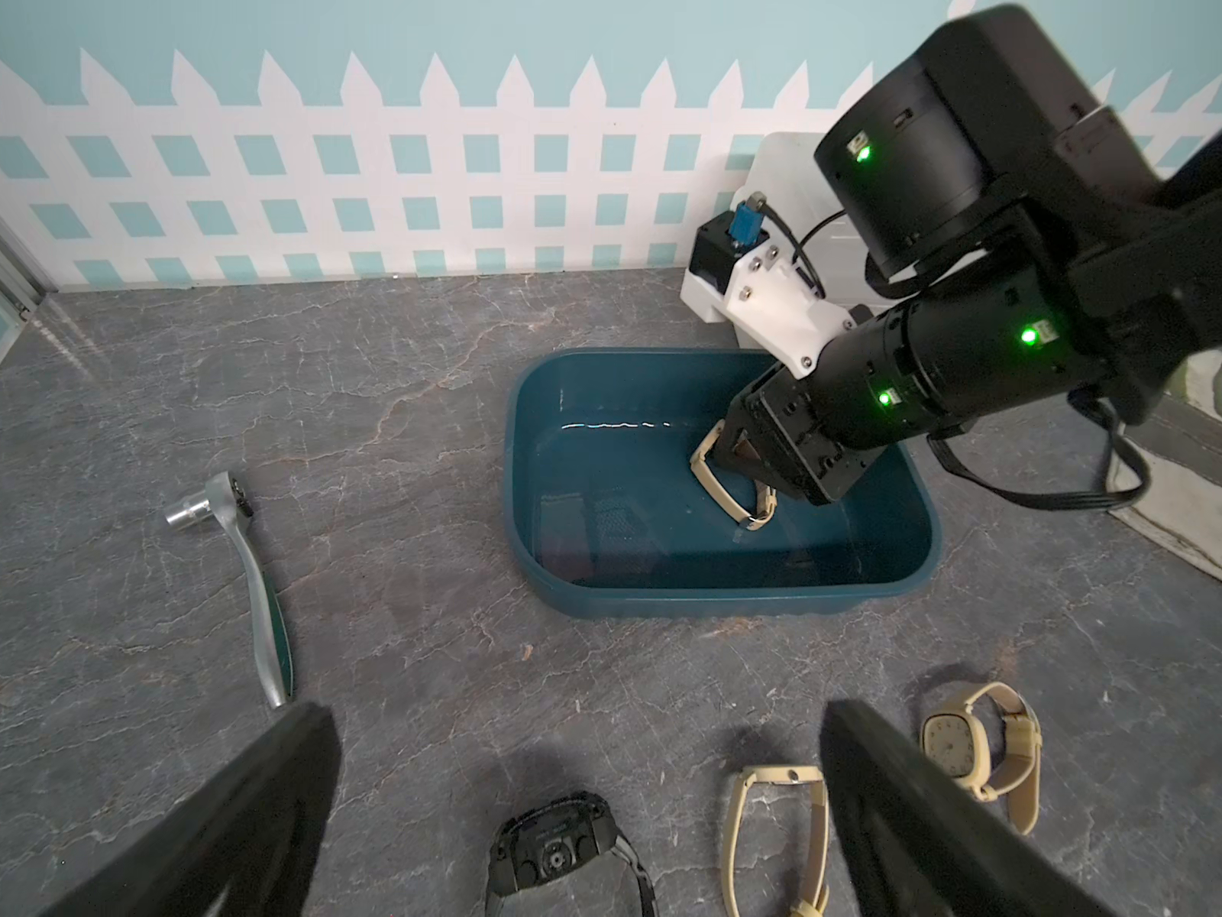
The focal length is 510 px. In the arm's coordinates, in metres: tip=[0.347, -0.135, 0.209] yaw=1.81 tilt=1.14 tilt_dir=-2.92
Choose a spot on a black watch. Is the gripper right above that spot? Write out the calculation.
Black watch: pixel (546, 842)
Where the gripper would land: (554, 817)
Offset right in the image ≈ -0.002 m
Offset up in the image ≈ -0.009 m
Image right, in the arm's axes = (cos(yaw), sin(yaw)) = (cos(1.81), sin(1.81)) = (-0.237, 0.972)
Image up, in the arm's axes = (-sin(yaw), cos(yaw)) = (-0.972, -0.237)
Move = offset right × image right + offset up × image up = -0.002 × (-0.237, 0.972) + (-0.009) × (-0.972, -0.237) = (0.009, 0.000) m
Goal = tip + move = (0.347, -0.135) + (0.009, 0.000) = (0.356, -0.135) m
Length of the move = √(0.009² + 0.000²) = 0.009 m
Lined up (within 0.02 m)? 0.009 < 0.02, so yes
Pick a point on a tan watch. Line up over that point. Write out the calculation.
Tan watch: pixel (954, 737)
Where the gripper would land: (554, 817)
Offset right in the image ≈ 0.213 m
Offset up in the image ≈ 0.035 m
Image right, in the arm's axes = (cos(yaw), sin(yaw)) = (cos(1.81), sin(1.81)) = (-0.237, 0.972)
Image up, in the arm's axes = (-sin(yaw), cos(yaw)) = (-0.972, -0.237)
Move = offset right × image right + offset up × image up = 0.213 × (-0.237, 0.972) + 0.035 × (-0.972, -0.237) = (-0.085, 0.199) m
Goal = tip + move = (0.347, -0.135) + (-0.085, 0.199) = (0.262, 0.064) m
Length of the move = √((-0.085)² + 0.199²) = 0.216 m
Lined up to begin with (within 0.02 m)? 0.216 ≥ 0.02, so no
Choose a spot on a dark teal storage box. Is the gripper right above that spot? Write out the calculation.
Dark teal storage box: pixel (622, 539)
Where the gripper would land: (554, 817)
Offset right in the image ≈ 0.044 m
Offset up in the image ≈ 0.145 m
Image right, in the arm's axes = (cos(yaw), sin(yaw)) = (cos(1.81), sin(1.81)) = (-0.237, 0.972)
Image up, in the arm's axes = (-sin(yaw), cos(yaw)) = (-0.972, -0.237)
Move = offset right × image right + offset up × image up = 0.044 × (-0.237, 0.972) + 0.145 × (-0.972, -0.237) = (-0.151, 0.008) m
Goal = tip + move = (0.347, -0.135) + (-0.151, 0.008) = (0.196, -0.127) m
Length of the move = √((-0.151)² + 0.008²) = 0.151 m
Lined up (within 0.02 m)? 0.151 ≥ 0.02, so no
